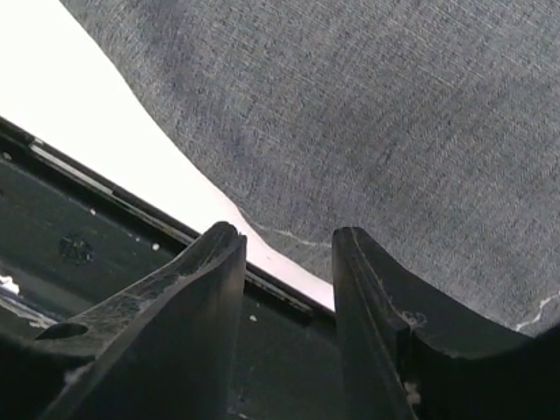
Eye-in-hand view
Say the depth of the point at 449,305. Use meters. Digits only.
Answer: 0.090
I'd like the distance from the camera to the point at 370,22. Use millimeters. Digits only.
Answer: 191
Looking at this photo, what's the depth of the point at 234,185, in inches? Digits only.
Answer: 8.8
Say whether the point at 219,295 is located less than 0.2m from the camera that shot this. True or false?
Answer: True
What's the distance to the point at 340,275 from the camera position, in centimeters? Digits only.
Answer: 13.5
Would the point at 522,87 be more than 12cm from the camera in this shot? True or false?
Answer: True
